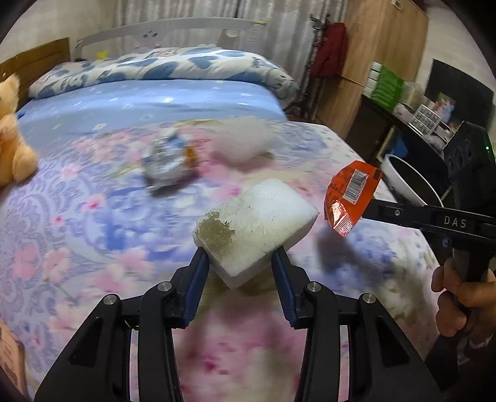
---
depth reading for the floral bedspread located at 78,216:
16 centimetres.
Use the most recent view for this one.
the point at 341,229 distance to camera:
14 centimetres.
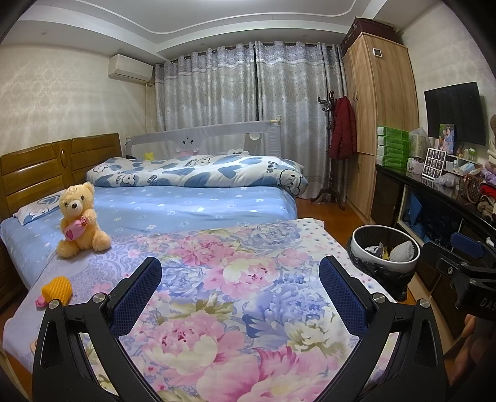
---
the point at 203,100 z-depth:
240 centimetres.
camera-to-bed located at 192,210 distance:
85 centimetres.
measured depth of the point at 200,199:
102 centimetres.
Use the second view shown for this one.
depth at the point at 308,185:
249 centimetres.
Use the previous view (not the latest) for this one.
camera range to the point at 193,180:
22 centimetres.
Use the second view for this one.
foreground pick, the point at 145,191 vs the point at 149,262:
The point at 149,262.
